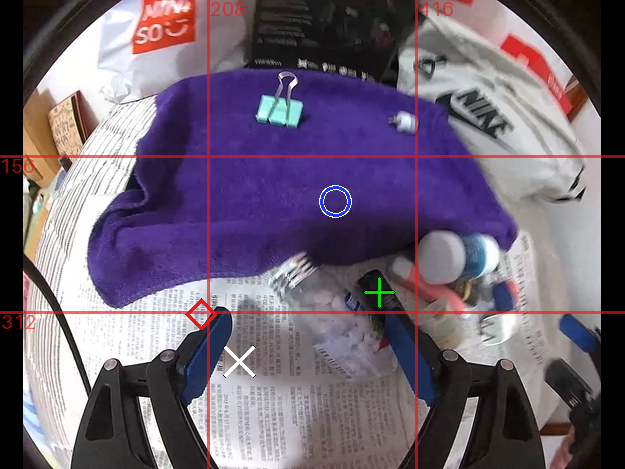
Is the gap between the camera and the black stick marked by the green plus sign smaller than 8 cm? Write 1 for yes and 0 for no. 0
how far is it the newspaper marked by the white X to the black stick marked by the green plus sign 9.6 cm
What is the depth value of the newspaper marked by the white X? 11.5 cm
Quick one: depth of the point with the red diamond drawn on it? 12.2 cm
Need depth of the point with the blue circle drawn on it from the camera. 16.4 cm
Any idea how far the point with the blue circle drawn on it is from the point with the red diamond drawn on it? 12.3 cm
